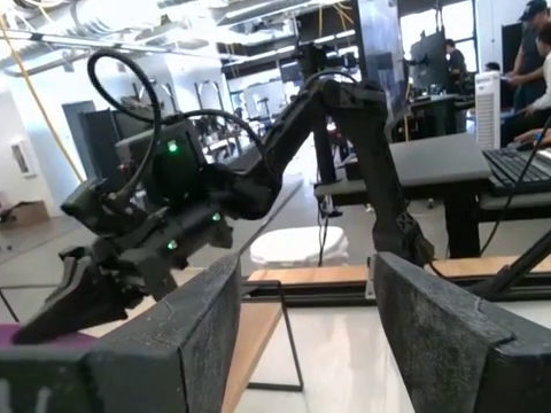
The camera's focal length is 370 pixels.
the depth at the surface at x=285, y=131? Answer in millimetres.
The distance between the lens and the surface at x=285, y=131 is 475 millimetres.
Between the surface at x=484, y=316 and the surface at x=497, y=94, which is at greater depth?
Of the surface at x=484, y=316 and the surface at x=497, y=94, the more remote from the camera is the surface at x=497, y=94.
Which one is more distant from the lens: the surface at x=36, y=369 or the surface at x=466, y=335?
Checking the surface at x=36, y=369 against the surface at x=466, y=335, the farther from the camera turns out to be the surface at x=466, y=335.
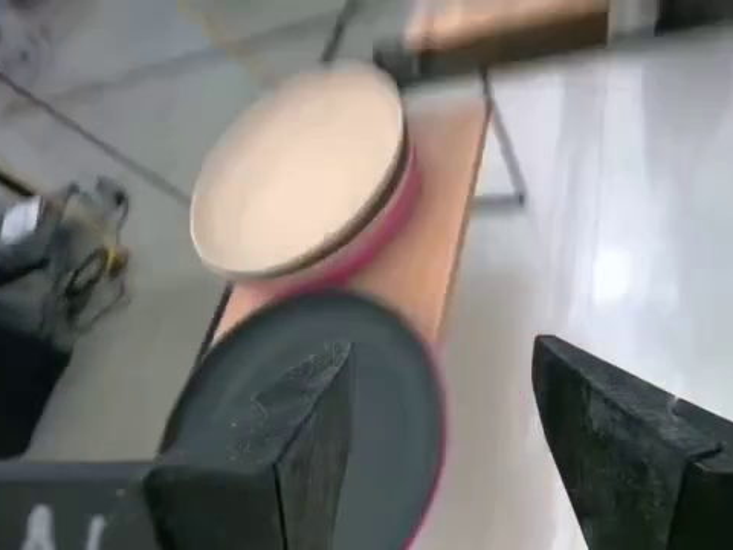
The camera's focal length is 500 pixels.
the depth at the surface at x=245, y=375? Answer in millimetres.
The distance between the lens and the surface at x=245, y=375 is 365 millimetres.
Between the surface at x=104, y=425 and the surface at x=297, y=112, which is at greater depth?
Of the surface at x=104, y=425 and the surface at x=297, y=112, the more remote from the camera is the surface at x=104, y=425.
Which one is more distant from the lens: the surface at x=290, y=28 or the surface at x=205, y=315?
Checking the surface at x=290, y=28 against the surface at x=205, y=315, the farther from the camera turns out to be the surface at x=290, y=28.
